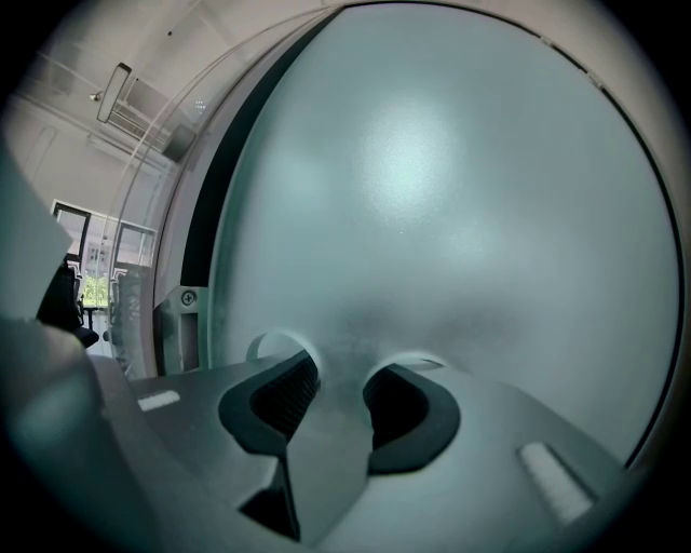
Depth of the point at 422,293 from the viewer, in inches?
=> Approx. 3.5 in
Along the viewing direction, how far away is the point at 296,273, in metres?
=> Approx. 0.103 m
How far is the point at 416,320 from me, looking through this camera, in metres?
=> Approx. 0.089 m
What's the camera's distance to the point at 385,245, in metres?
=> Approx. 0.094 m
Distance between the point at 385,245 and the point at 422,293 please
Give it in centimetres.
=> Approx. 3.5 cm
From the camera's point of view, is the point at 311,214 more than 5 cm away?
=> Yes
